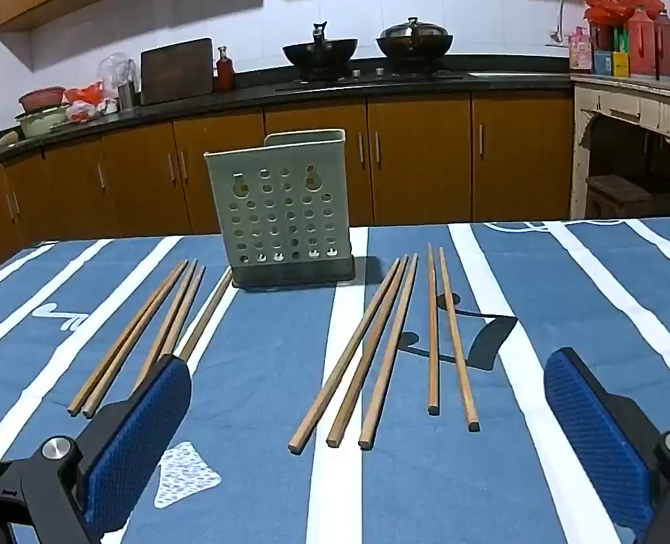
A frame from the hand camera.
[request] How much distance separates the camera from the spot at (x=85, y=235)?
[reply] About 180.5 cm
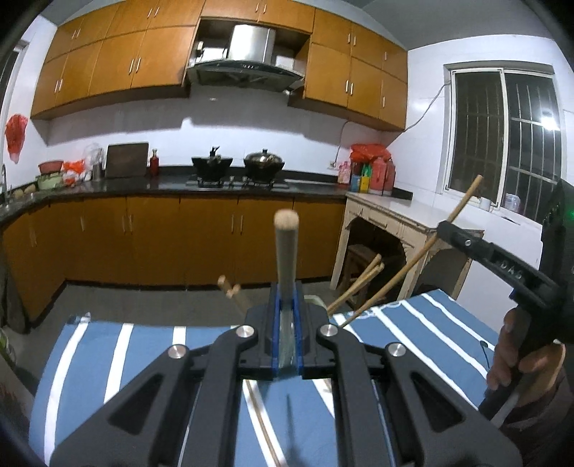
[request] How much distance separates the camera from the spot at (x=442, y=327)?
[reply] About 50.5 cm
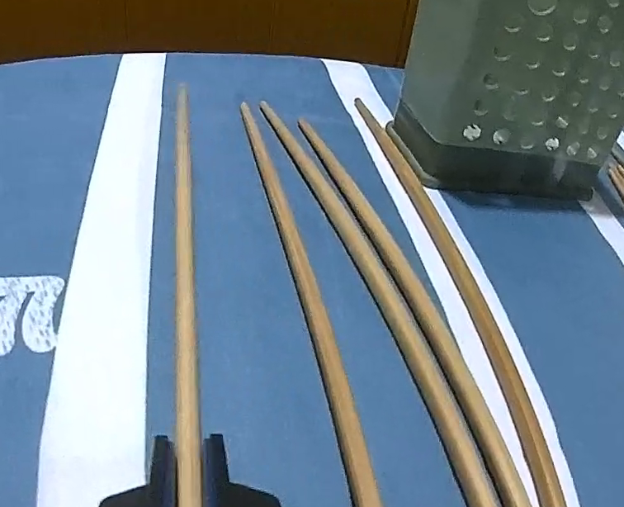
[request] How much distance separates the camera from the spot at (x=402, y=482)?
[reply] About 12.9 cm
